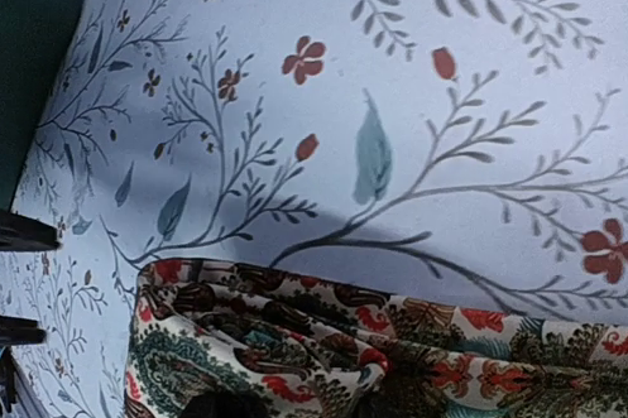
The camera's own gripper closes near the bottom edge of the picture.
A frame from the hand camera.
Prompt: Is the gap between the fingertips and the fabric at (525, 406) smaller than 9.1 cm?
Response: yep

